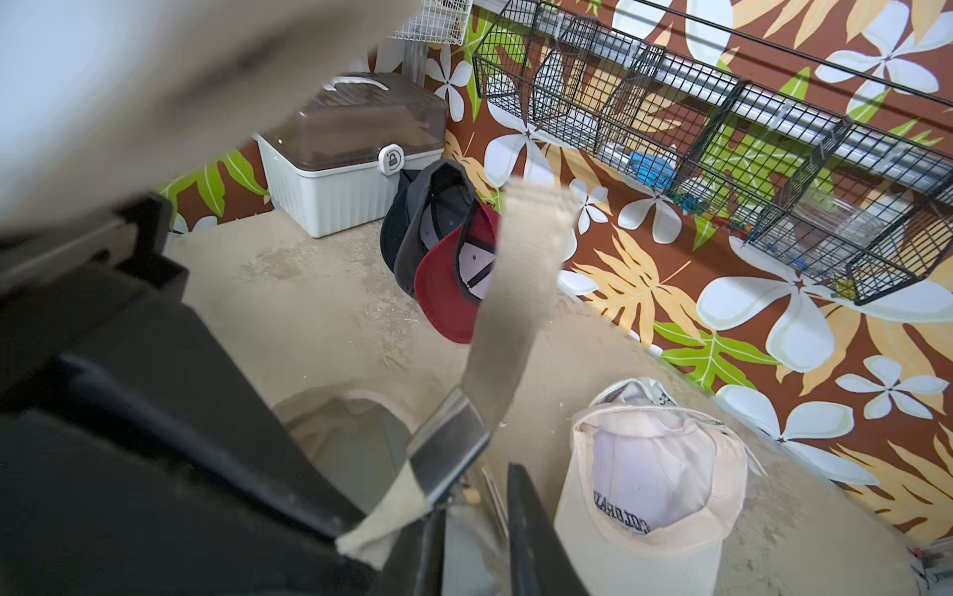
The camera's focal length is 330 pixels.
Lining up the fingers on the metal buckle located at (x=448, y=453) means moving them 0.3 inches to the left and 0.9 inches up.
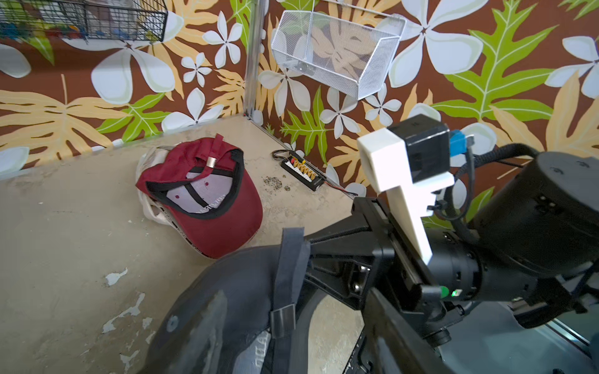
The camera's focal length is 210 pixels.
Lining up the fingers on the buckle located at (x=282, y=319) means moving them 0.4 inches to the left and 2.3 inches down.
